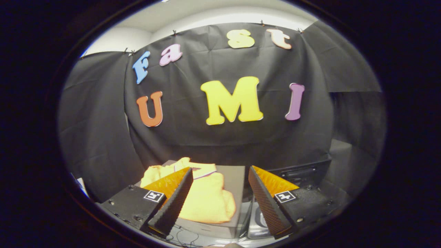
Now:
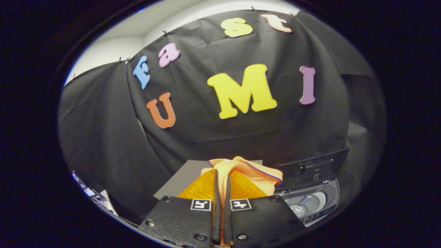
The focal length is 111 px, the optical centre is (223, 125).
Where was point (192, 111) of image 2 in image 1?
[182, 115]
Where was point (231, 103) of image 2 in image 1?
[219, 111]
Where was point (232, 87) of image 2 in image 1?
[223, 95]
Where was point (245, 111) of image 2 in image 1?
[232, 120]
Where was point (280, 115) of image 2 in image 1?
[265, 128]
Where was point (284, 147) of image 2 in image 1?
[263, 158]
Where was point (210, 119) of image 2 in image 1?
[196, 123]
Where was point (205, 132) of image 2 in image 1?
[190, 136]
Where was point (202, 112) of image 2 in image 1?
[192, 117]
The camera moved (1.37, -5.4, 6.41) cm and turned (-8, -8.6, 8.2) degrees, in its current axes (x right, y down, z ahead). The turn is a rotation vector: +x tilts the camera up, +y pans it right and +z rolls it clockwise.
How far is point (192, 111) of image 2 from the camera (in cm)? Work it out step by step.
In image 1: (182, 115)
Lens distortion: small
With the camera's turn undone = (182, 115) rotated by (8, 8.6, -8.2) degrees = (197, 105)
Parallax in y = 105 - 111 = -6 px, too small to triangulate
Estimated depth ≈ 72.7 cm
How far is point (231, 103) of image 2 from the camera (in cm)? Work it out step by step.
In image 1: (219, 111)
Lens distortion: small
With the camera's turn undone = (219, 111) rotated by (8, 8.6, -8.2) degrees = (233, 94)
Parallax in y = 94 - 103 = -9 px, too small to triangulate
Estimated depth ≈ 63.5 cm
